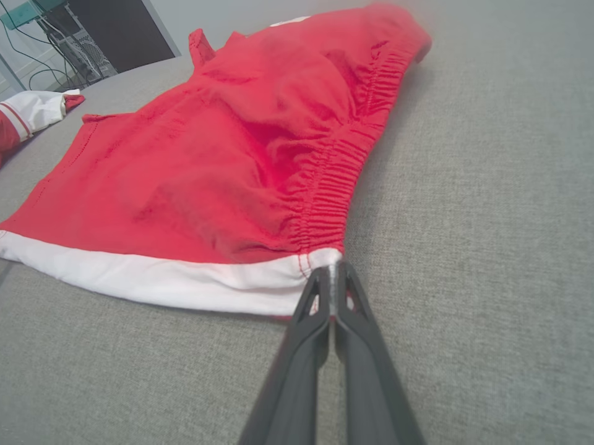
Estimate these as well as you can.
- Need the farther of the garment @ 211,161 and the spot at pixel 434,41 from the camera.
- The spot at pixel 434,41 is the farther one.
